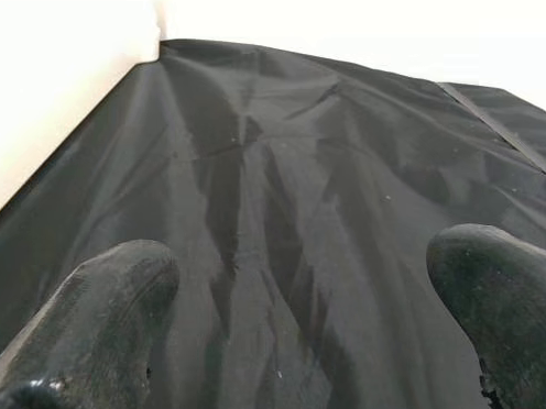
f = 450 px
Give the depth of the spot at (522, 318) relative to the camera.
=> 7.2 centimetres
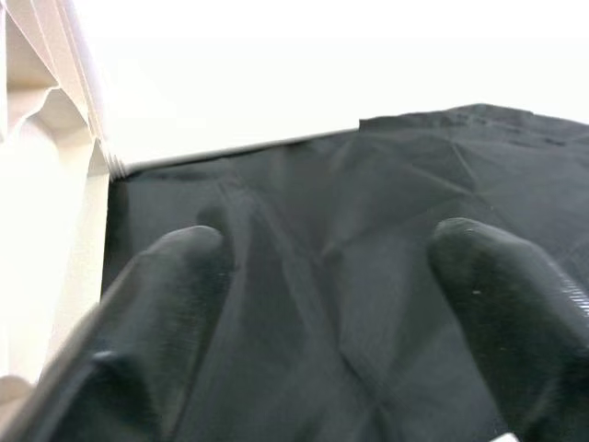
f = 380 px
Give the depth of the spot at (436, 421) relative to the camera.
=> 17.8 centimetres
